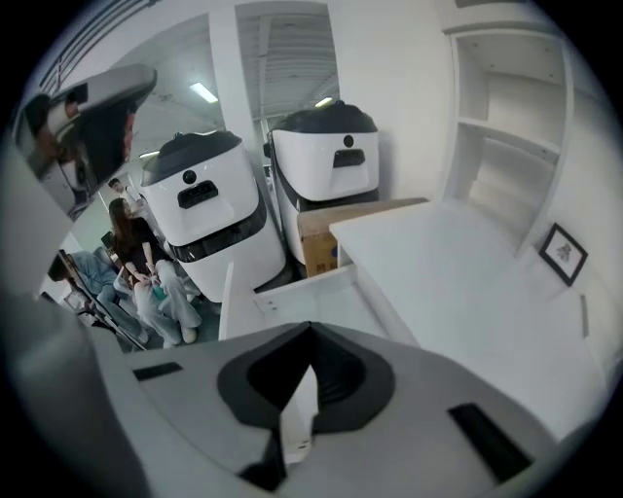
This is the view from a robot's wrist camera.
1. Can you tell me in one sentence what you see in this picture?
A fisheye view past a gripper shows a white desk with an open drawer and shelves, a cardboard box, two large white-and-black machines, and some people at the left.
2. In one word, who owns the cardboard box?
Unknown
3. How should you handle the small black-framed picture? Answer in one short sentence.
Hold it gently by its frame and avoid pressing on the front.
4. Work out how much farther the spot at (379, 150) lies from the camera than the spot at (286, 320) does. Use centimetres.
43.2
